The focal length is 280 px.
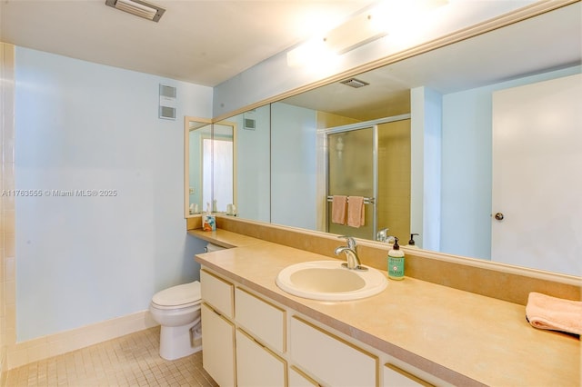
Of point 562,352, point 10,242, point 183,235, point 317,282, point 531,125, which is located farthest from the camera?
point 183,235

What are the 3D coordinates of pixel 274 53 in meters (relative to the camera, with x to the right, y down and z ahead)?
(-0.12, -1.03, 2.09)

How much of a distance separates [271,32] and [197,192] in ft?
5.59

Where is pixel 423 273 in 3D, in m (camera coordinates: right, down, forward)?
(0.62, 0.38, 1.33)

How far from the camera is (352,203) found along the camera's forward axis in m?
1.91

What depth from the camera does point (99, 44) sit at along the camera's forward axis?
1.95 meters

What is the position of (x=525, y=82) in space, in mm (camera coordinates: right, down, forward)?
(921, -438, 1120)

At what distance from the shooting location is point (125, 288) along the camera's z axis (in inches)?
97.1

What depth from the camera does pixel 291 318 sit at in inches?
45.8

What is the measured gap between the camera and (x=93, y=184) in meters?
2.31

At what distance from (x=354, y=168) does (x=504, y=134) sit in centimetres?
91

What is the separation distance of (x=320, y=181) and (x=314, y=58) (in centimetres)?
89

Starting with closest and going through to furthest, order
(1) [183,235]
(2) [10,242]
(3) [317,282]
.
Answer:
(3) [317,282] < (2) [10,242] < (1) [183,235]

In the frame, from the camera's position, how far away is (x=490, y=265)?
1139 mm

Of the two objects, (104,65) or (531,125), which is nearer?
(531,125)

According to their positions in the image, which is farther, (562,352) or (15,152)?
(15,152)

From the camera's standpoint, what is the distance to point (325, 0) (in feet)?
4.76

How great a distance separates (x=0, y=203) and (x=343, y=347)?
2.42 metres

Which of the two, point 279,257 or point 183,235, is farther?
point 183,235

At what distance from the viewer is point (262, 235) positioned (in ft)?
7.59

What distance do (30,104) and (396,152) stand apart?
2.54 metres

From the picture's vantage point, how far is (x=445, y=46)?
1265 millimetres

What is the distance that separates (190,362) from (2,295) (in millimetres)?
1372
